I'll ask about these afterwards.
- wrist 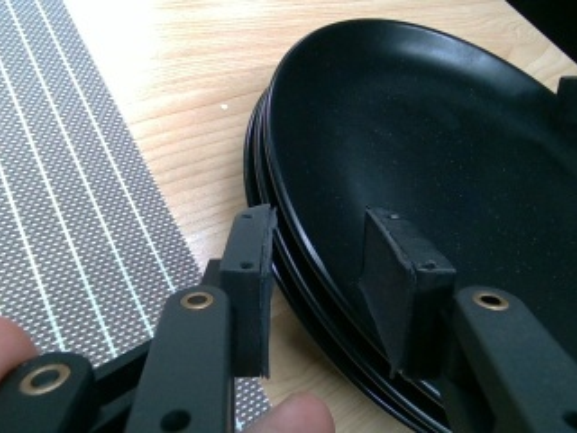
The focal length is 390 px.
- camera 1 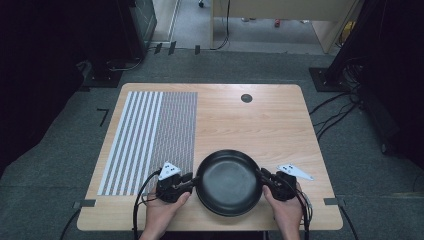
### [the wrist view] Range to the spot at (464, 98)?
234 mm

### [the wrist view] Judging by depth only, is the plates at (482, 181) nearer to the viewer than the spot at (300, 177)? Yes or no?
no

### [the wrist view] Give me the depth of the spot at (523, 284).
179 mm

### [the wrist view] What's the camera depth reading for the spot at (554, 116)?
227 mm

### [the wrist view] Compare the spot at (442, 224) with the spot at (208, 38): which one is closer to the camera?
the spot at (442, 224)

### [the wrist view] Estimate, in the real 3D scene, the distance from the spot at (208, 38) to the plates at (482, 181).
175 mm

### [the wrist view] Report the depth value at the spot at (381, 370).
97 mm

